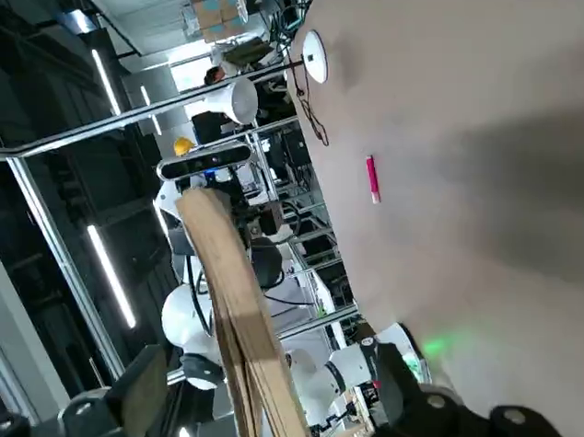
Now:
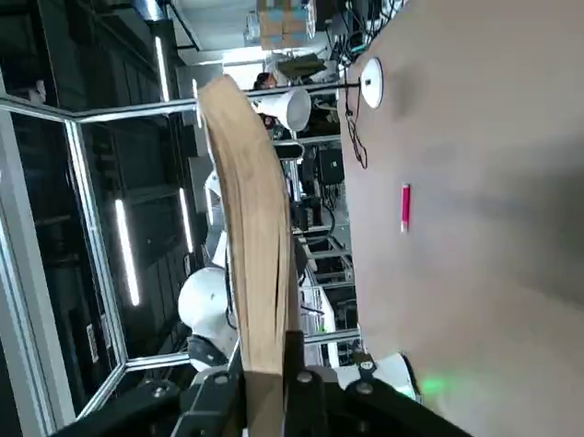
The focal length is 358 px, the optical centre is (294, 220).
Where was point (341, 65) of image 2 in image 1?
[282, 45]
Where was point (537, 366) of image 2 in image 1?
[526, 315]
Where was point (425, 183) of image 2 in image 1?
[386, 149]
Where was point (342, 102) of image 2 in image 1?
[291, 82]
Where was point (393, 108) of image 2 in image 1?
[340, 79]
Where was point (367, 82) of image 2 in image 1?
[310, 57]
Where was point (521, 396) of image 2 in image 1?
[516, 346]
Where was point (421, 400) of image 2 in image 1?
[427, 366]
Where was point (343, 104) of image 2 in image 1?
[292, 84]
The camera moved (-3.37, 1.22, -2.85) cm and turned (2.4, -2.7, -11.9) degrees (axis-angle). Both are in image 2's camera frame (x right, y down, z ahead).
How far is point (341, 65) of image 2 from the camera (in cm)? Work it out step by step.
Match in image 1: (282, 45)
Lens distortion: small
Corrected for the turn = (282, 45) rotated by (-2.4, 2.7, 11.9) degrees = (333, 66)
Disparity in x = 333 - 341 = -8 px, too small to triangulate
Depth by eye ≈ 140.2 cm
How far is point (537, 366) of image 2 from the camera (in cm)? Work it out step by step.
Match in image 1: (526, 315)
Lens distortion: small
Corrected for the turn = (526, 315) rotated by (-2.4, 2.7, 11.9) degrees = (527, 384)
Disparity in y = 384 - 366 = 18 px
Pixels from centre = 384 - 220 = 164 px
Depth = (focal length × move down - pixels from centre × move ahead) / disparity = (358 × 1.22 - 164 × (-2.85)) / 18 = (436.76 - (-467.4)) / 18 = 904.16 / 18 = 50.2 cm
